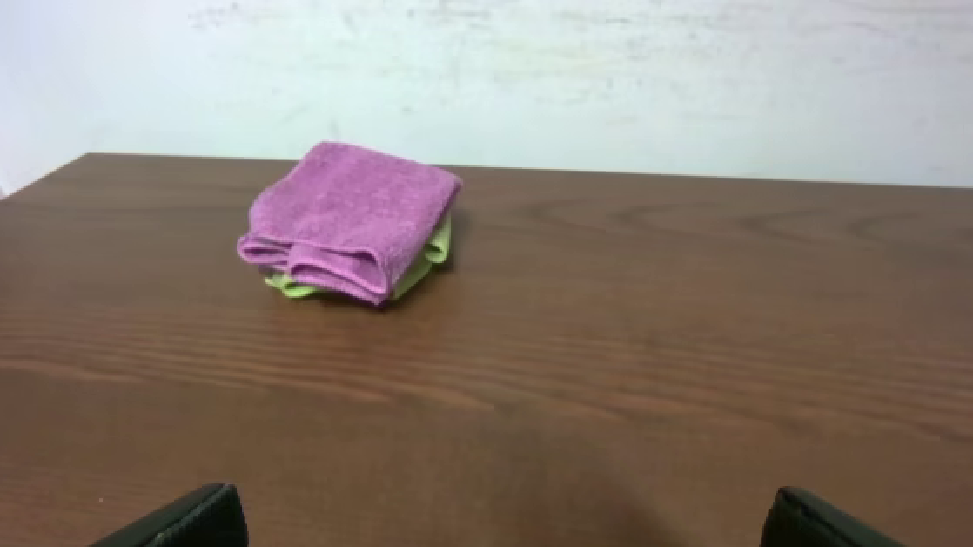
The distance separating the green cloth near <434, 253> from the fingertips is 336 mm.
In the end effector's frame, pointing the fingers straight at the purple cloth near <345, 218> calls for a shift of 108 mm to the left and 42 mm down.
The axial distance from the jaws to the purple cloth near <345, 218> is 316 mm.
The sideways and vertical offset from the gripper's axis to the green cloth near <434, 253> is 48 mm to the left and 71 mm down.
